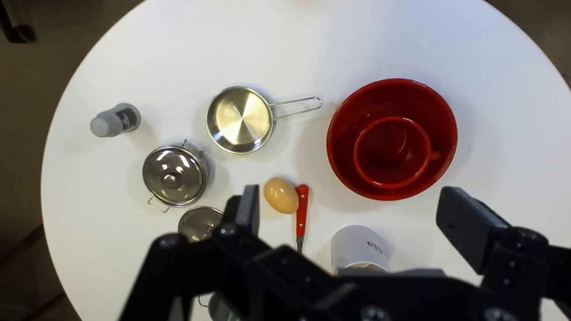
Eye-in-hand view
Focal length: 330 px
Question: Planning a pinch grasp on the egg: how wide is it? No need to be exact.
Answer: about 4 cm

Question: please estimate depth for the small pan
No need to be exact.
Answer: about 48 cm

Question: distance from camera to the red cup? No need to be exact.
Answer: about 47 cm

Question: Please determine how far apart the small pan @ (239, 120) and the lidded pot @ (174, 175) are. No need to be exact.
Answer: about 13 cm

